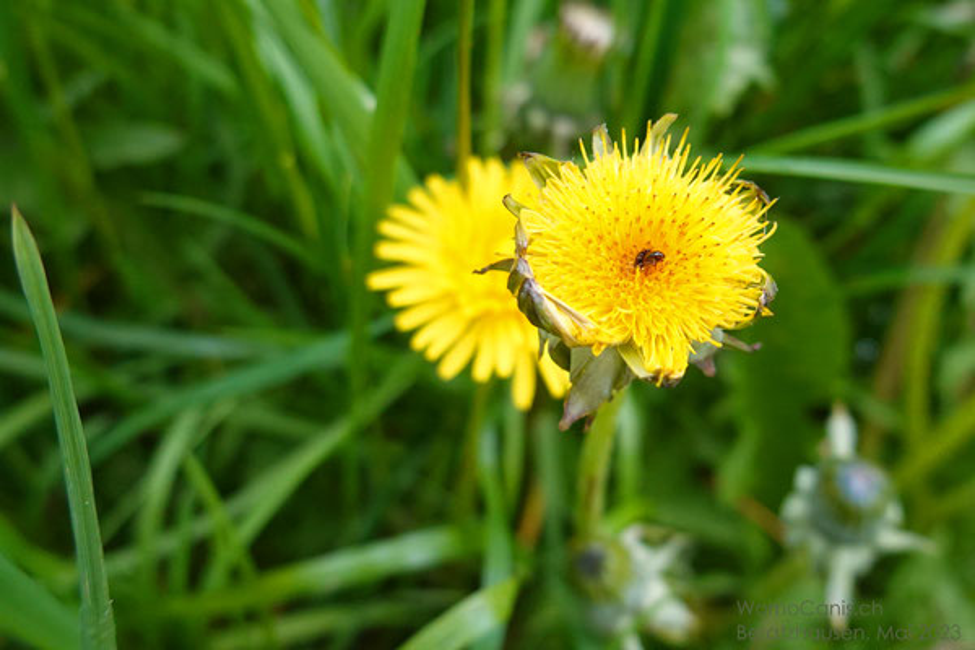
To grasp the grass blade at (338, 572), the gripper must open about 0.6 centimetres.
The width of the green flower stem at (595, 468) is 0.5 centimetres.
Looking through the camera, the green sepal at (592, 382) is about 13.7 centimetres away.
